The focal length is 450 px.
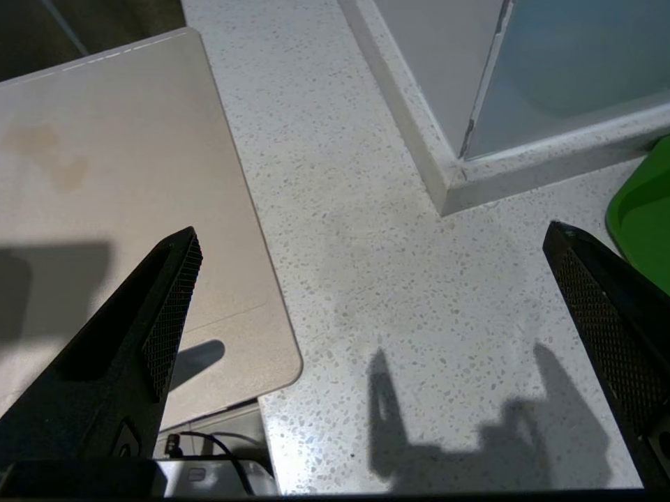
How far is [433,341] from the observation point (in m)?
0.316

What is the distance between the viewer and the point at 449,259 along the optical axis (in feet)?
1.122

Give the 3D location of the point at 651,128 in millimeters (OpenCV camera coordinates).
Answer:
(240, -93, 339)

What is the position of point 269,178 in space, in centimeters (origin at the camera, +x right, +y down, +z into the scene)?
(-5.7, -6.2, 38.3)

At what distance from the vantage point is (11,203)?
0.385 m

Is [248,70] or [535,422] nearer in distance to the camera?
[535,422]

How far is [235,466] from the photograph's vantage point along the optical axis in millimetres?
293

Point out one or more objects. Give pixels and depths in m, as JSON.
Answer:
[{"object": "cream cutting board", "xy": [82, 208], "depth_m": 0.378}]

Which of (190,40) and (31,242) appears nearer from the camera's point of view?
(31,242)

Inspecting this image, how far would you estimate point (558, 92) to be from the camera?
0.294 meters

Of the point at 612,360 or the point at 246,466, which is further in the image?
the point at 246,466

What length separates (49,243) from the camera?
36.6 centimetres

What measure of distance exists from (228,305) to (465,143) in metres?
0.207

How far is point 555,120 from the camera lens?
0.322m

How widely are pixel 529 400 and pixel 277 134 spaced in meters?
0.292

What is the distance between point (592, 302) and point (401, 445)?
0.734ft

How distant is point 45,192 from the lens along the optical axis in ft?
1.275

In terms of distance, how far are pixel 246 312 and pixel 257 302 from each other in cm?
1.0
